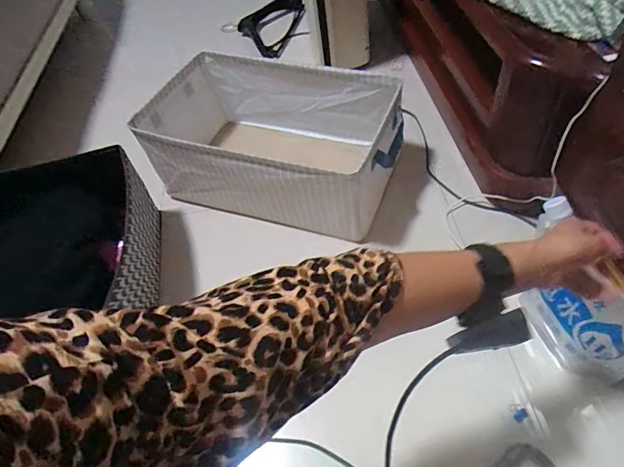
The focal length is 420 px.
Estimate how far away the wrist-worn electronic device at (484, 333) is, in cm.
38.3
